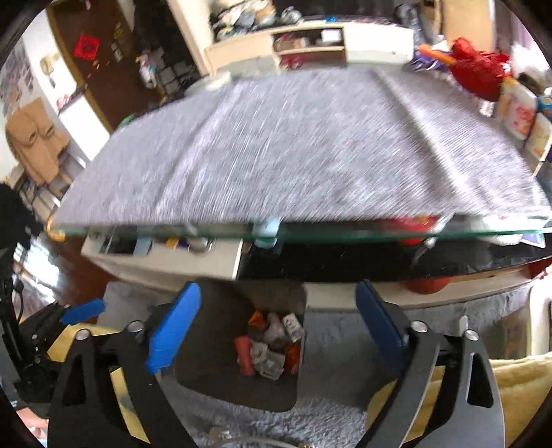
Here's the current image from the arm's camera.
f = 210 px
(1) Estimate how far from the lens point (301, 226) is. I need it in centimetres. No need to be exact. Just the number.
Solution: 16
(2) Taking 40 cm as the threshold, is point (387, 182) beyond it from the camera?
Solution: No
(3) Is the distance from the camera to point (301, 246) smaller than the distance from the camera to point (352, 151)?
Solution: No
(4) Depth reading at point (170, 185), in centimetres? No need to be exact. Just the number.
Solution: 23
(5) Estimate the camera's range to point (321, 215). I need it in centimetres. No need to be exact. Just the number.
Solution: 16
